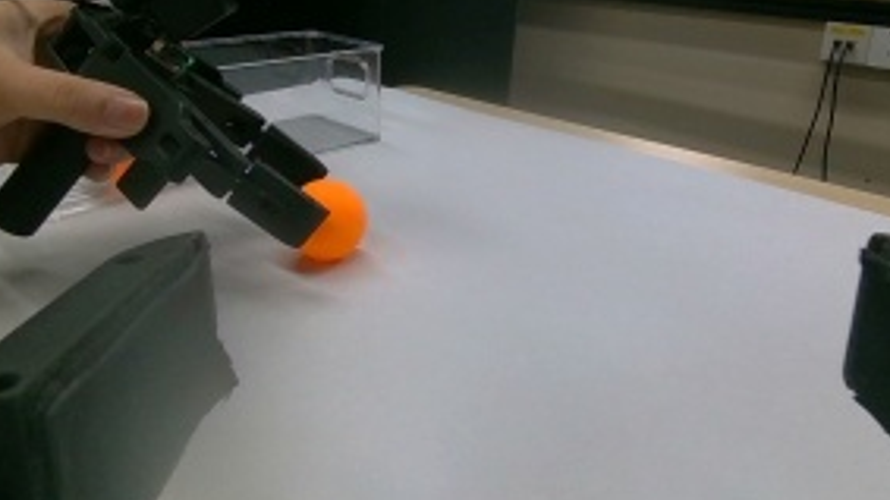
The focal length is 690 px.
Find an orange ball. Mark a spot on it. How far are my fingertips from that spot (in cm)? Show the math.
Where the fingertips would meet: at (521, 253), depth ≈ 11.2 cm
Orange ball: at (338, 237), depth ≈ 32.4 cm
Ahead = object depth − fingertip depth = 32.4 − 11.2 = 21.2 cm
Right of the fingertips ≈ -7.0 cm
Down from the fingertips ≈ 0.5 cm
Distance = √(ahead² + right² + down²) = √(21.2² + (-7.0)² + 0.5²) = 22.3 cm
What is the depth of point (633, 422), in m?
0.23
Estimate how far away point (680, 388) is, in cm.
25.1
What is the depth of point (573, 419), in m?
0.23
